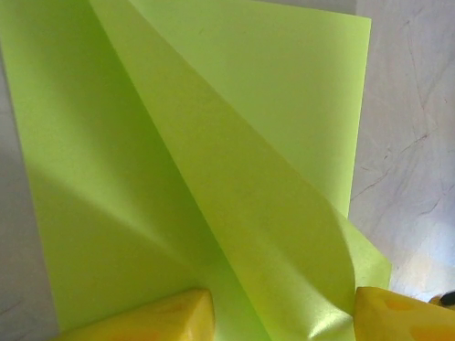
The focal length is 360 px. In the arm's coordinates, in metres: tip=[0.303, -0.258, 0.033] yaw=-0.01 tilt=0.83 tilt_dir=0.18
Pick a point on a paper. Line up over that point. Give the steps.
Paper: at (117, 165)
Going straight down, the gripper lands at: (282, 307)
Offset right in the picture ≈ -0.030 m
Offset up in the picture ≈ 0.043 m
Picture right, in the arm's axes = (cos(yaw), sin(yaw)) = (cos(-0.01), sin(-0.01)) = (1.000, -0.010)
Picture up, in the arm's axes = (-sin(yaw), cos(yaw)) = (0.010, 1.000)
Move = offset right × picture right + offset up × picture up = -0.030 × (1.000, -0.010) + 0.043 × (0.010, 1.000) = (-0.030, 0.043) m
Goal = tip + move = (0.303, -0.258) + (-0.030, 0.043) = (0.273, -0.215) m
Length of the move = √((-0.030)² + 0.043²) = 0.052 m
Lined up before the move (within 0.02 m)? 0.052 ≥ 0.02, so no
